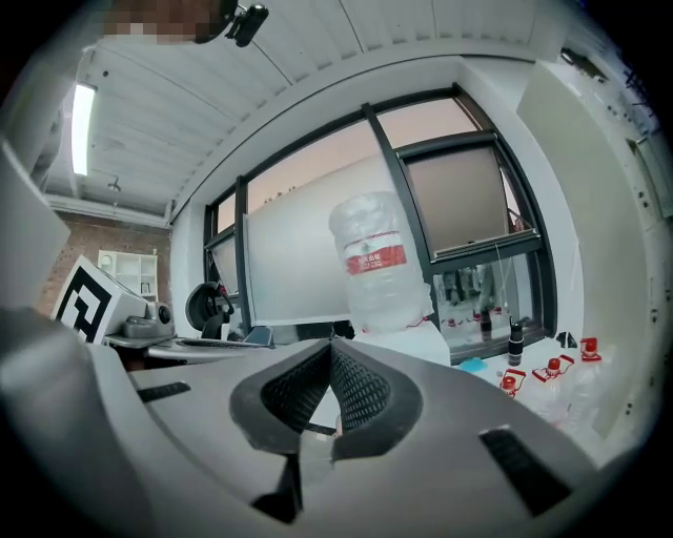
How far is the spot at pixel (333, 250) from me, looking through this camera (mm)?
Roughly 1231 mm from the viewpoint.
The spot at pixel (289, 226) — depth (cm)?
About 142 cm from the camera.
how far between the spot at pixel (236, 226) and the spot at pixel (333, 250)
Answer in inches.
48 in or so.
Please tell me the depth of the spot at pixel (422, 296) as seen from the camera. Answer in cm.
It's about 45 cm away.
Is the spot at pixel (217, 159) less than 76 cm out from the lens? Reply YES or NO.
NO
